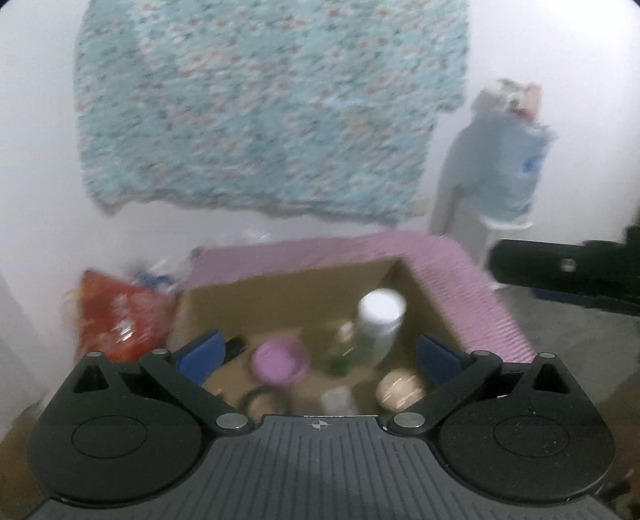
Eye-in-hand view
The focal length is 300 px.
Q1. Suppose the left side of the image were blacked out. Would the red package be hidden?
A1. Yes

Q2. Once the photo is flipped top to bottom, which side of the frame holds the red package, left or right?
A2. Left

